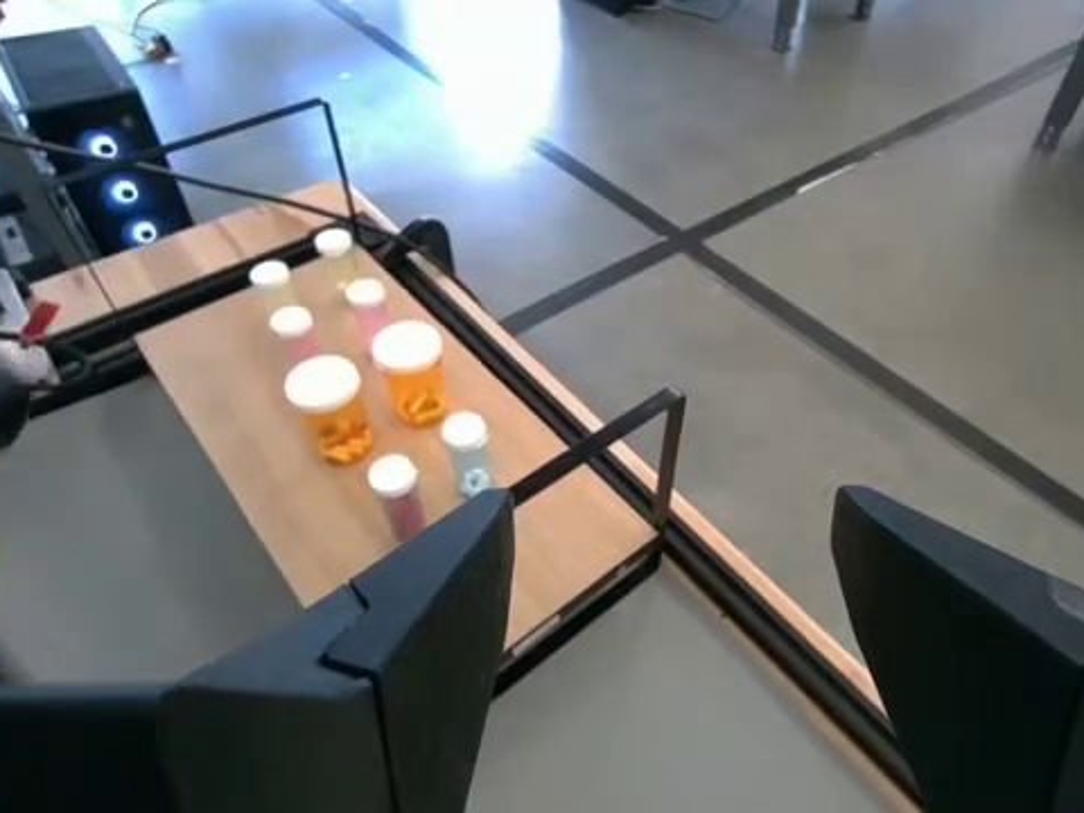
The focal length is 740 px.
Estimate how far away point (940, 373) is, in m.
1.832
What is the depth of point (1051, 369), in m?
1.851
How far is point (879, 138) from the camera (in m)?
2.654
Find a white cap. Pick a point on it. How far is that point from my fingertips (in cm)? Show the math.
Where the fingertips would meet: at (685, 530), depth ≈ 10.9 cm
White cap: at (321, 382), depth ≈ 46.1 cm
Forward = object depth − fingertip depth = 46.1 − 10.9 = 35.2 cm
Right of the fingertips ≈ -19.4 cm
Down from the fingertips ≈ -3.3 cm
Total distance = √(forward² + right² + down²) = √(35.2² + (-19.4)² + (-3.3)²) = 40.3 cm
